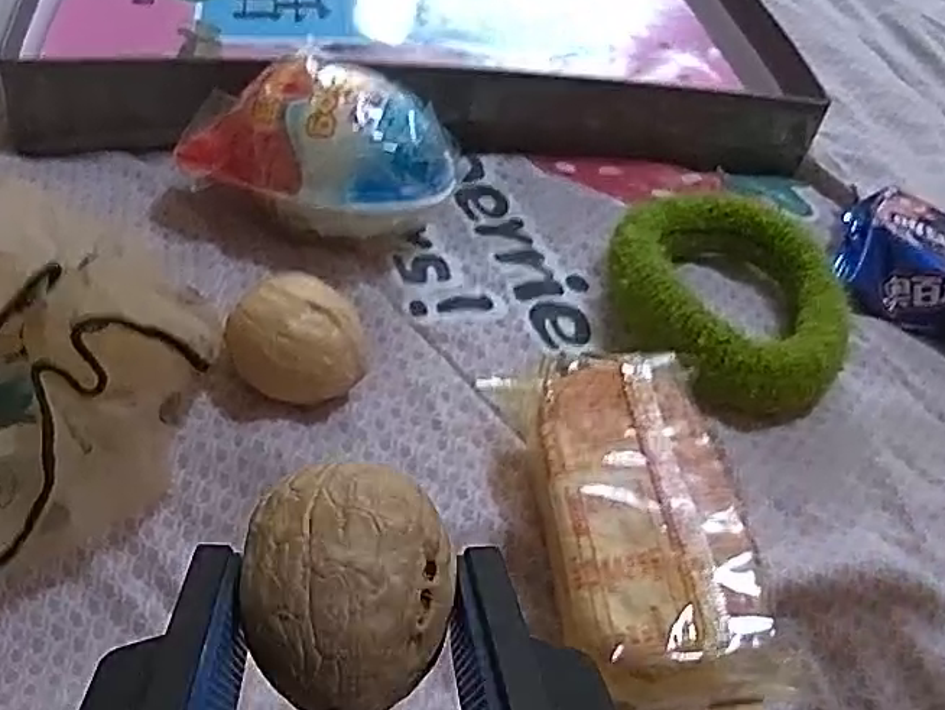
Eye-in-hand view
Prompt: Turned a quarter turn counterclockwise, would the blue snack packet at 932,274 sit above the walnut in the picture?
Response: yes

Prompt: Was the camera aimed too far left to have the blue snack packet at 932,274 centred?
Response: yes

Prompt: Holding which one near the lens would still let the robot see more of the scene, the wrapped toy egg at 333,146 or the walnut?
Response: the walnut

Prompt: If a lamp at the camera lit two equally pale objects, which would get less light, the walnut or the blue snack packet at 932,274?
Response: the blue snack packet

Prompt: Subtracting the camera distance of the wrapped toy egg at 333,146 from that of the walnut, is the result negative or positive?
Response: negative

